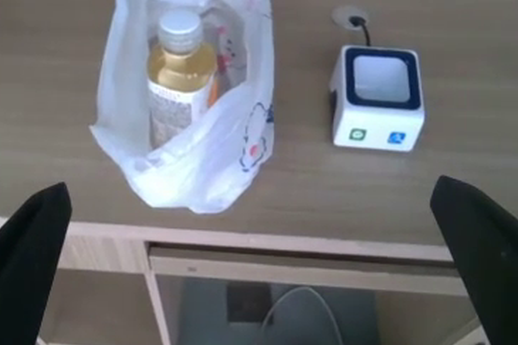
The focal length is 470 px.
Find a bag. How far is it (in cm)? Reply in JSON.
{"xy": [192, 173], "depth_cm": 42.0}
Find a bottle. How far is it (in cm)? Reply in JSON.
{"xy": [182, 56], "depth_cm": 42.0}
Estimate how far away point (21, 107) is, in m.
0.603
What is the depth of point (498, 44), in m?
0.670
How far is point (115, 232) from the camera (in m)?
0.513
